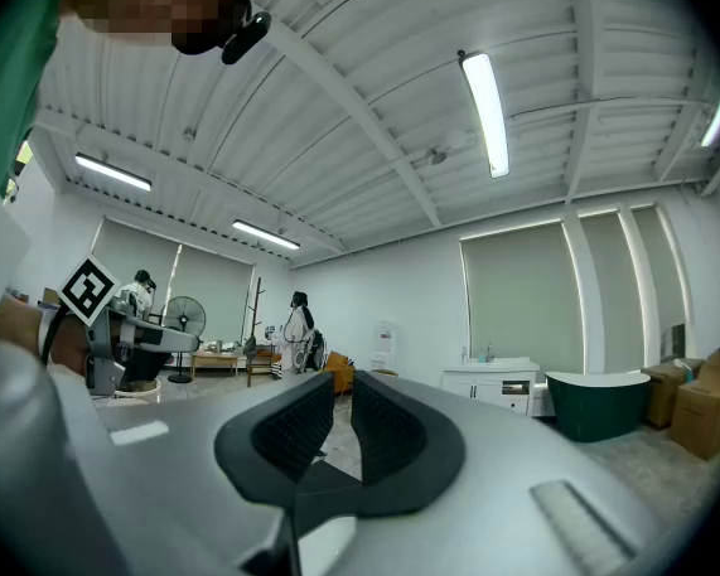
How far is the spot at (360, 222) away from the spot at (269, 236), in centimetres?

~144.7 centimetres.

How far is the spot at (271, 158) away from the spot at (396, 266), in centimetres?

~238.5 centimetres.

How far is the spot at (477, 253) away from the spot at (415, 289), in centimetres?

~103.9 centimetres.

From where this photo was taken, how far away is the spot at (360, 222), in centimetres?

~298.2 centimetres.

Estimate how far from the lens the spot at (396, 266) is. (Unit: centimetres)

~315.9 centimetres.

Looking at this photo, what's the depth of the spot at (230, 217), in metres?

~2.697 metres.

